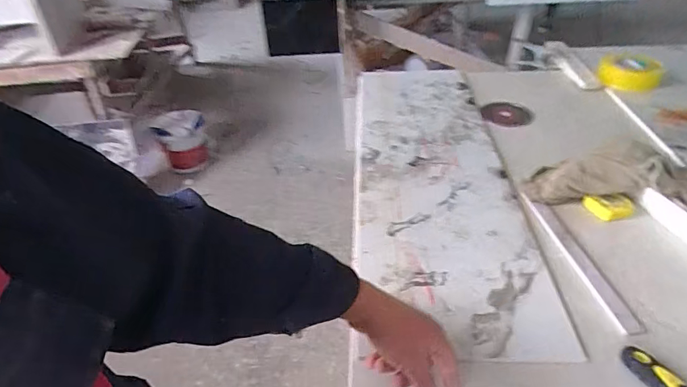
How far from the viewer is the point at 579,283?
2.045 ft

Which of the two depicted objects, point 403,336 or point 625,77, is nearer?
point 403,336

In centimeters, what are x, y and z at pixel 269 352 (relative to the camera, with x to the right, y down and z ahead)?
(-27.1, 57.7, 157.5)

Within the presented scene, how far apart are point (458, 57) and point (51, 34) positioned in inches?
78.11

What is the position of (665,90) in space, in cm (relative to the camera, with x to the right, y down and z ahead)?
(72.8, -23.4, 98.3)

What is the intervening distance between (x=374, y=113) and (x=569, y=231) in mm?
515

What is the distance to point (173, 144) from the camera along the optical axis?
246.0 centimetres

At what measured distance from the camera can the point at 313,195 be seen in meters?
2.398

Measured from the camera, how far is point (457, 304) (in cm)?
60.1

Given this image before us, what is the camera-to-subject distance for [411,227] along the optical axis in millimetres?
739

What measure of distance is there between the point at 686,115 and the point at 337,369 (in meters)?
1.218

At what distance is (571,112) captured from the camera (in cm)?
96.7

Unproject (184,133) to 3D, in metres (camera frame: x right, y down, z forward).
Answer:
(-0.912, -0.342, 2.474)

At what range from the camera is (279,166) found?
260.9 cm

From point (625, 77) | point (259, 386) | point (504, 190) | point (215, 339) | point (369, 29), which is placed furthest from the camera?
point (369, 29)

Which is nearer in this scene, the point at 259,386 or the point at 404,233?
the point at 404,233

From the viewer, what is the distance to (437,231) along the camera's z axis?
723mm

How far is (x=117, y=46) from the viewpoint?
2036 mm

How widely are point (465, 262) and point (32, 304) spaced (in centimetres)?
57.4

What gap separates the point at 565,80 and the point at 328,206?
1418 millimetres

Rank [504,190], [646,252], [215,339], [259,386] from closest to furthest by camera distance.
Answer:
[215,339] < [646,252] < [504,190] < [259,386]

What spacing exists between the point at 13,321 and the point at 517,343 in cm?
53.4

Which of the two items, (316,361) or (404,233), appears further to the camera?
(316,361)
